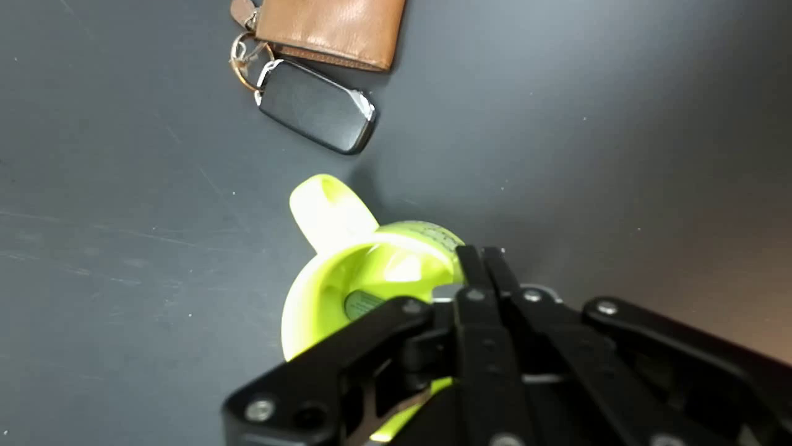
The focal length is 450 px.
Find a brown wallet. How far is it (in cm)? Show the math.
Pixel: (334, 31)
Opposite edges: (255, 35), (397, 35)
Size in the image = 397 - 255 = 142 px
True size ≈ 7.9 cm
Distance from the camera = focal length × true size / size in the image = 450 × 7.9 / 142 = 25.0 cm
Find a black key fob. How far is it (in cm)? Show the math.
Pixel: (328, 112)
Opposite edges: (258, 80), (371, 132)
Size in the image = √((371 - 258)² + (132 - 80)²) = 124 px
True size ≈ 7.5 cm
Distance from the camera = focal length × true size / size in the image = 450 × 7.5 / 124 = 27.2 cm
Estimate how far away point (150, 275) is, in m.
0.310
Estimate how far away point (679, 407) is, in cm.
10.3
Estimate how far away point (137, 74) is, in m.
0.296
